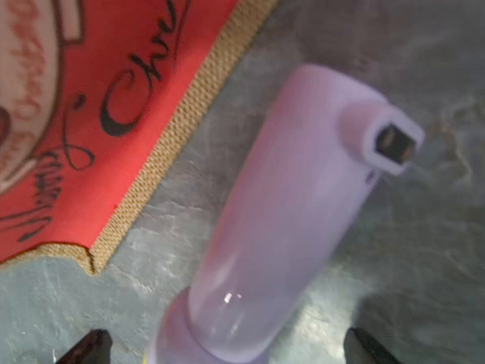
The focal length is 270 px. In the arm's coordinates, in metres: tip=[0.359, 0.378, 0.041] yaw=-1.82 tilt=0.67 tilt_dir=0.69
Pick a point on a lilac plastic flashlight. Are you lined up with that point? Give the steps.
Lilac plastic flashlight: at (335, 135)
Going straight down, the gripper lands at: (230, 343)
Gap right in the image ~ 0.034 m
Gap up in the image ~ 0.064 m
Image right, in the arm's axes = (cos(yaw), sin(yaw)) = (cos(-1.82), sin(-1.82)) = (-0.247, -0.969)
Image up, in the arm's axes = (-sin(yaw), cos(yaw)) = (0.969, -0.247)
Move = gap right * image right + gap up * image up = 0.034 * (-0.247, -0.969) + 0.064 * (0.969, -0.247) = (0.054, -0.049) m
Goal = tip + move = (0.359, 0.378) + (0.054, -0.049) = (0.413, 0.329) m
Length of the move = sqrt(0.054**2 + (-0.049)**2) = 0.073 m
Lined up (within 0.02 m)? 0.073 >= 0.02, so no
